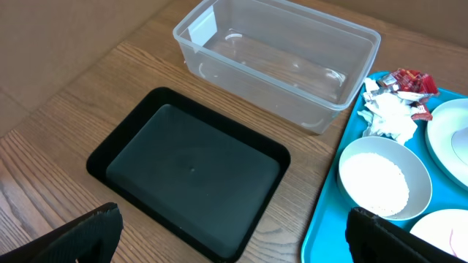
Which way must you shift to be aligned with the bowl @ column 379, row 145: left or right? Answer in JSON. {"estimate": "right"}
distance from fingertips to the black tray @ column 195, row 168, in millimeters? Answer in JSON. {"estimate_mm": 303}
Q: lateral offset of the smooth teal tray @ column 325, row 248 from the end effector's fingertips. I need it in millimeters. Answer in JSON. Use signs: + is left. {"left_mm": -126}
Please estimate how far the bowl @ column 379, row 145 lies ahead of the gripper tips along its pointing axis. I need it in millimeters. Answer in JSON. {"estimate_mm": 244}
